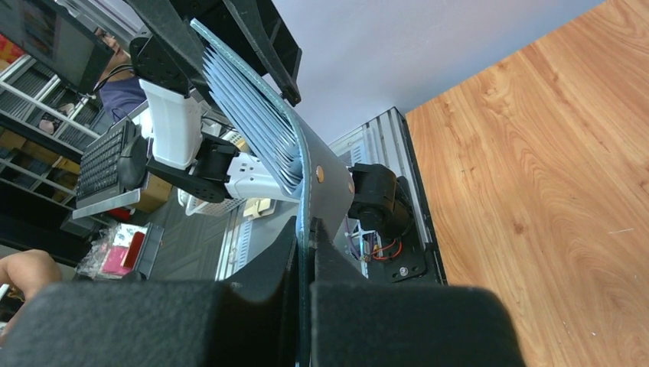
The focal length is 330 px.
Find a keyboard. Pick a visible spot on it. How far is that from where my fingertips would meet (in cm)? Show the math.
Where the fingertips would meet: pixel (308, 224), depth ≈ 14.9 cm
Keyboard: pixel (100, 187), depth ≈ 65.6 cm
Forward = object depth - fingertip depth = 65.6 - 14.9 = 50.7 cm
Right of the fingertips ≈ -43.8 cm
Down from the fingertips ≈ -0.7 cm
Distance = sqrt(forward^2 + right^2 + down^2) = sqrt(50.7^2 + (-43.8)^2 + (-0.7)^2) = 67.0 cm
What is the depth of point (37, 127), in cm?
347.0
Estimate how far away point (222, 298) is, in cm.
3.5
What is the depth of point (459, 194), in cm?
53.9
